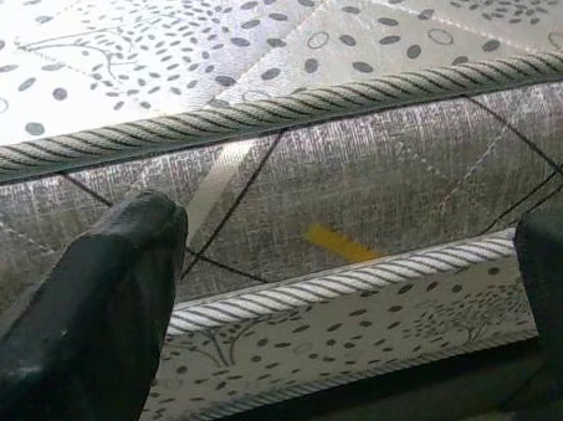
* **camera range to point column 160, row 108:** 0.171 m
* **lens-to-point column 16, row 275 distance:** 0.166 m
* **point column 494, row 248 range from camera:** 0.192 m
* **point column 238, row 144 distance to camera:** 0.163 m
